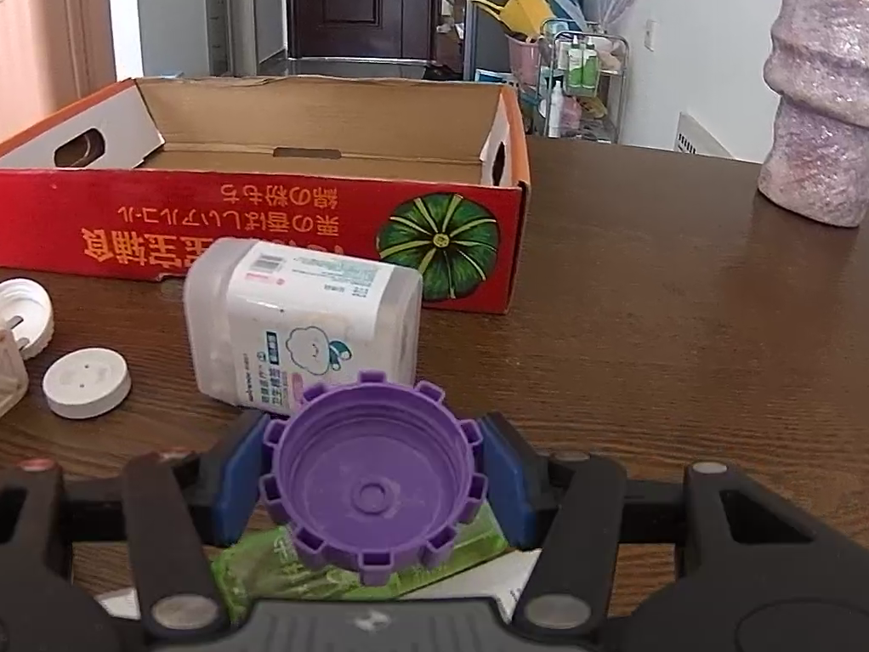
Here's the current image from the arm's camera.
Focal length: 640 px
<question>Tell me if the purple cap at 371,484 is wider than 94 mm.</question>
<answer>No.</answer>
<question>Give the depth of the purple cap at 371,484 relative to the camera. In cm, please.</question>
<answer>Its depth is about 13.5 cm.</answer>
